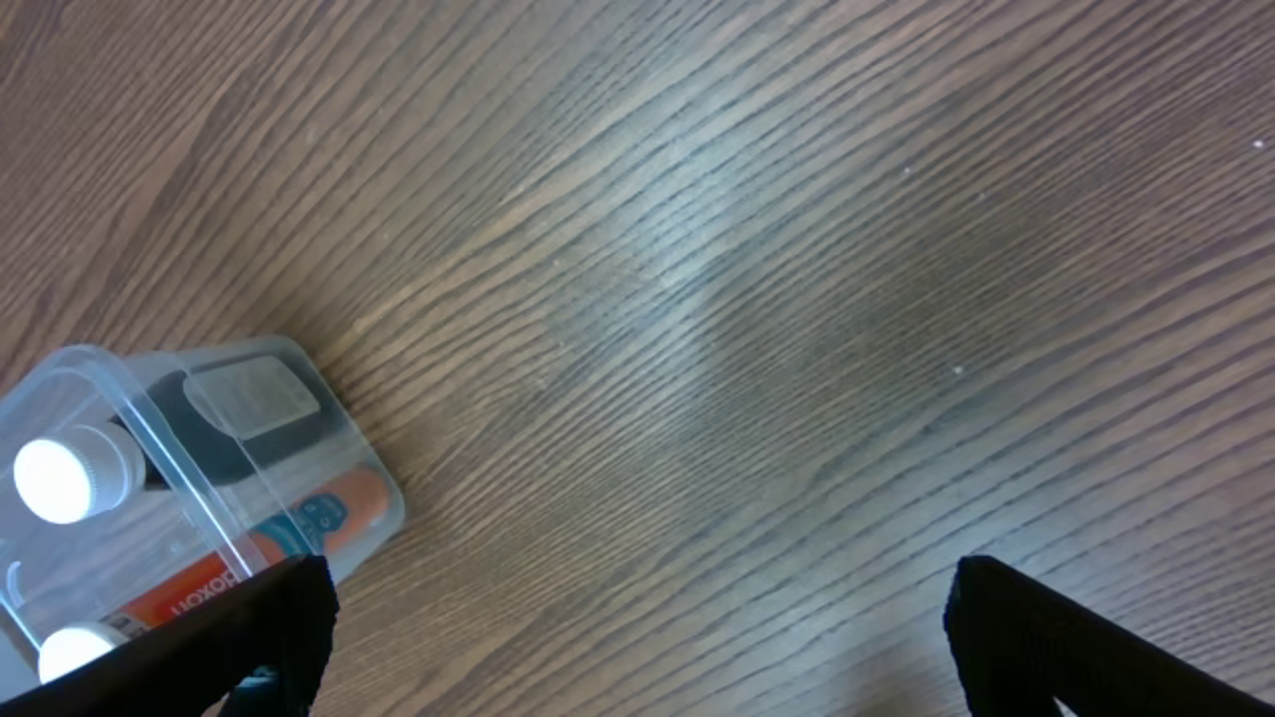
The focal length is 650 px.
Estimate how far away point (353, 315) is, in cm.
30.1
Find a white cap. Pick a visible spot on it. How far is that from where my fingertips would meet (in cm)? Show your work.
Where the fingertips would meet: at (630, 593), depth ≈ 9.5 cm
White cap: at (76, 467), depth ≈ 20.5 cm
Forward = object depth − fingertip depth = 20.5 − 9.5 = 11.0 cm
Right of the fingertips ≈ -17.8 cm
Down from the fingertips ≈ 0.1 cm
Distance = √(forward² + right² + down²) = √(11.0² + (-17.8)² + 0.1²) = 20.9 cm
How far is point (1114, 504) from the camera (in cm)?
24.1
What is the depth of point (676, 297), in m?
0.26
